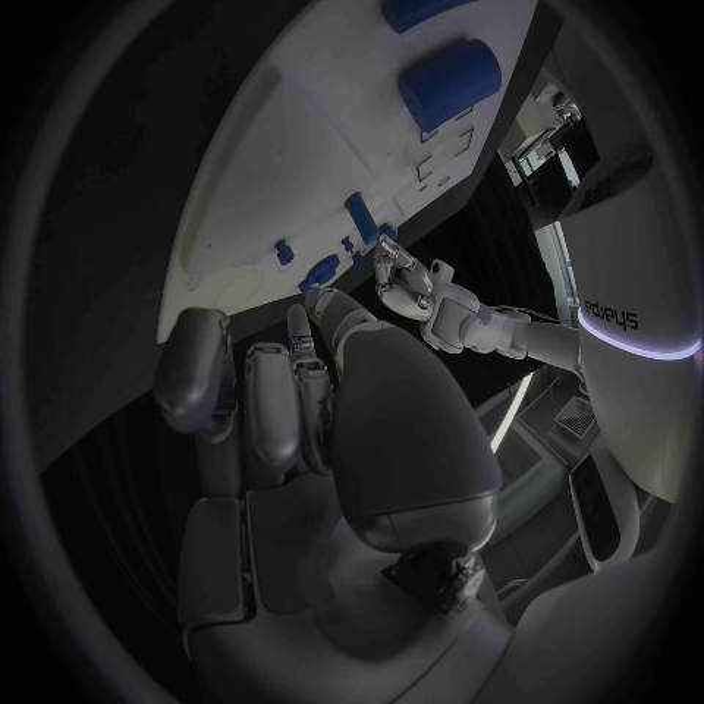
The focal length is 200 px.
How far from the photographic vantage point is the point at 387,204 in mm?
246

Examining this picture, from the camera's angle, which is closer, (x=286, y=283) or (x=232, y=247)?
(x=232, y=247)

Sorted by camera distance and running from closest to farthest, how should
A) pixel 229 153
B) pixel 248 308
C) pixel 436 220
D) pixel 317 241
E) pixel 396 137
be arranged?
pixel 229 153
pixel 396 137
pixel 317 241
pixel 248 308
pixel 436 220

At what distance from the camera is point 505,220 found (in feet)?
3.345

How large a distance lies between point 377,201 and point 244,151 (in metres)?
0.198

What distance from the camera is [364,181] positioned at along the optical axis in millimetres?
142

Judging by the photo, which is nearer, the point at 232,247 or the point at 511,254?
the point at 232,247

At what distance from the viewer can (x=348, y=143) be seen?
9.8 cm

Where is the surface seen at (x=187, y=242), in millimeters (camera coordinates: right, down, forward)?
(-99, -53, 89)

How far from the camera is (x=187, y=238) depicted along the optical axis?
3.48 inches

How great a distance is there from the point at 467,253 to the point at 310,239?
1363 millimetres

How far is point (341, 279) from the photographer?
0.517 meters

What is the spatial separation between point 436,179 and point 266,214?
9.91 inches

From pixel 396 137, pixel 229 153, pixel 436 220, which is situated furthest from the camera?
pixel 436 220

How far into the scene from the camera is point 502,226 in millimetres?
1036

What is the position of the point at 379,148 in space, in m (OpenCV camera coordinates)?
(0.026, -0.136, 0.132)

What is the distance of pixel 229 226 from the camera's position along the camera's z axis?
0.312 feet

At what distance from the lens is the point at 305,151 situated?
0.085 metres

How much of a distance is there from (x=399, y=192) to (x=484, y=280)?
4.208 feet

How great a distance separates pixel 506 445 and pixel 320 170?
2.513 m

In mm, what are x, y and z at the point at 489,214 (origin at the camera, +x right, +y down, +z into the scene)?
(997, -769, 1054)

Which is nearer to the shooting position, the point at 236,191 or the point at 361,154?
the point at 236,191

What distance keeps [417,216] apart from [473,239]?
107.1 centimetres
